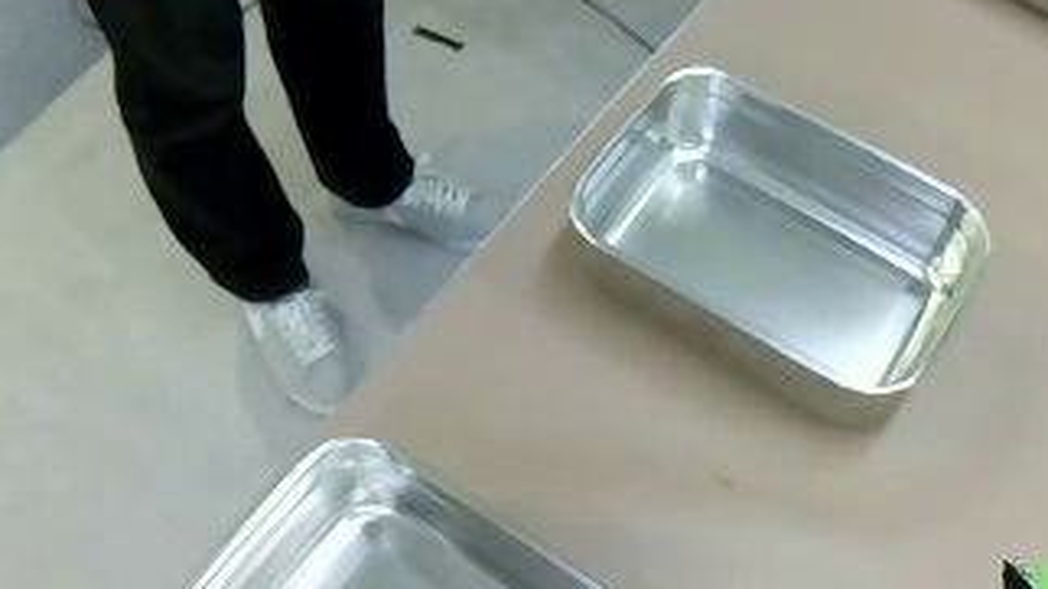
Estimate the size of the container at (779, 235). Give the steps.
True span ≈ 18.7 cm
Opposite edges: (616, 139), (943, 335)
Span in pixels = √((943 - 616)² + (335 - 139)²) = 381 px
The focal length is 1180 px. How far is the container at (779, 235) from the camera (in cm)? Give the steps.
Depth = focal length × true span / span in pixels = 1180 × 18.7 / 381 = 57.9 cm
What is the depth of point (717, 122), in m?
0.602
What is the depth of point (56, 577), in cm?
143.4
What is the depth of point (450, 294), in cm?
57.9
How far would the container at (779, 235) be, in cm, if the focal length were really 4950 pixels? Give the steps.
Depth = focal length × true span / span in pixels = 4950 × 18.7 / 381 = 243.0 cm
